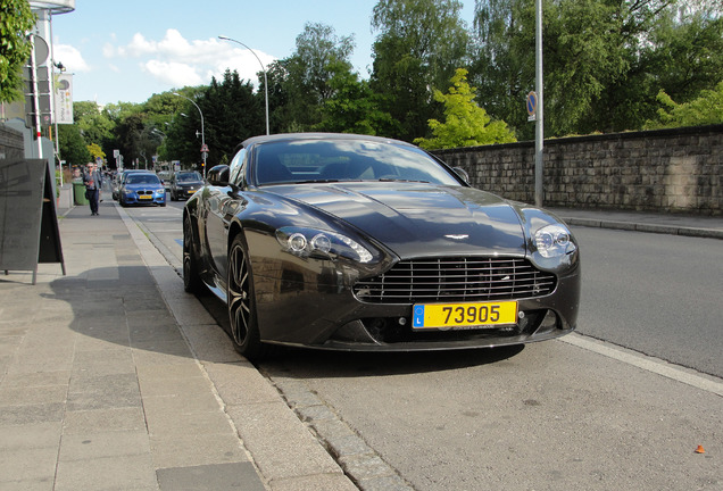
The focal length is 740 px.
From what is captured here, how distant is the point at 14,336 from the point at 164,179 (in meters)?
73.4

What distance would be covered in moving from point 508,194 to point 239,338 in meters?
22.6

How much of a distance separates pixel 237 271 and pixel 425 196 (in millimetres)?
1314

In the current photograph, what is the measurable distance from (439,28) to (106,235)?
44426mm

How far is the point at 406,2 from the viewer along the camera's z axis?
5531 cm

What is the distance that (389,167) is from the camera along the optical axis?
18.5ft

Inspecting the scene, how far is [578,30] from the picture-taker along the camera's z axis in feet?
129

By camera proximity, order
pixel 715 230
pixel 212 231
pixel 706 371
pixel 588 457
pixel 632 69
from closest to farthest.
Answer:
pixel 588 457 → pixel 706 371 → pixel 212 231 → pixel 715 230 → pixel 632 69

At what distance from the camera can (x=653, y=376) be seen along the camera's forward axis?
13.7 feet

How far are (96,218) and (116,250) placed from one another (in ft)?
38.5

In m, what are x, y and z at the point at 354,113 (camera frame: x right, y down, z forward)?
(-0.64, -11.39, 63.66)

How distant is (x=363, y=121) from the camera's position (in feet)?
205

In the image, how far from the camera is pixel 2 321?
18.8 ft

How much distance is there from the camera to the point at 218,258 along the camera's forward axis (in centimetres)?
557

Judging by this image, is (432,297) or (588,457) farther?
(432,297)

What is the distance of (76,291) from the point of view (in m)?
7.27

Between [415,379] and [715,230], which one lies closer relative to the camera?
[415,379]

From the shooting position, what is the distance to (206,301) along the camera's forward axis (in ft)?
22.4

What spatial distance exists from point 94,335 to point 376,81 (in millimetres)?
62980

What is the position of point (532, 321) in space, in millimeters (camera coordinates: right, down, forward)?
(982, 434, 4246)

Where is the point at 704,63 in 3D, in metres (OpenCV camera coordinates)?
(19.47, -10.36, 42.03)

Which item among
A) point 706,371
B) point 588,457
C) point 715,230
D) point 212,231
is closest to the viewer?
point 588,457

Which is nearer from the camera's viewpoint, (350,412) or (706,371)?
(350,412)
